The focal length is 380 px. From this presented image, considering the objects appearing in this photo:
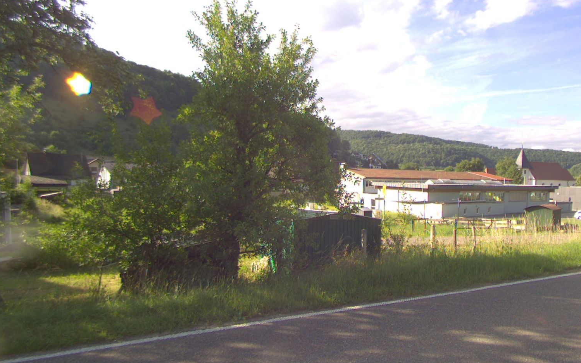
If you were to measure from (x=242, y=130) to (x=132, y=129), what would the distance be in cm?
187

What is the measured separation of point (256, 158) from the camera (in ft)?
28.3

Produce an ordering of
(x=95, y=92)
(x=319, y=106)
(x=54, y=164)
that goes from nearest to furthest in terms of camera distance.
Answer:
(x=319, y=106) < (x=95, y=92) < (x=54, y=164)

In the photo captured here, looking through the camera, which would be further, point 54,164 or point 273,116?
point 54,164

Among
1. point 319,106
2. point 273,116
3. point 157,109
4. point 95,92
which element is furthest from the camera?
point 95,92

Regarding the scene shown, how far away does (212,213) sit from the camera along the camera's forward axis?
7196 mm

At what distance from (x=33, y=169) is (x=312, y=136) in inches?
3364

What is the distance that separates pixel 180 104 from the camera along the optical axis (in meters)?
7.73

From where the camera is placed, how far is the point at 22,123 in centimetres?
1049

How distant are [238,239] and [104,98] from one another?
4.79m

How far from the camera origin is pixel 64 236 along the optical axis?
21.6 feet

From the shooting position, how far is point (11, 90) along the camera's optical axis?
10.9 m

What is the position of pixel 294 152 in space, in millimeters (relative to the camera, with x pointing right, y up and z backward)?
(93, 557, -7805)

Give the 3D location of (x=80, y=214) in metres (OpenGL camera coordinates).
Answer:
(-3.67, -0.57, -7.00)

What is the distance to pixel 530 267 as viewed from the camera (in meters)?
7.29

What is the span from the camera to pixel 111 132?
6.48m

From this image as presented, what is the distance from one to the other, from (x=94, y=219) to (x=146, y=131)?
1.70 meters

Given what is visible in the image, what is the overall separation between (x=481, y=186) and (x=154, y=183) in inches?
2559

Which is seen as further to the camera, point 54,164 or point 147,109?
point 54,164

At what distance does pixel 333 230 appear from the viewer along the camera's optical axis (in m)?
9.35

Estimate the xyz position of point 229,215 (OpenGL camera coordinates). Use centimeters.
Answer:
(-105, -56, -665)

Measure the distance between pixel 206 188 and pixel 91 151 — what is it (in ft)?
5.88

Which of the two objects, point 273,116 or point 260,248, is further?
point 260,248
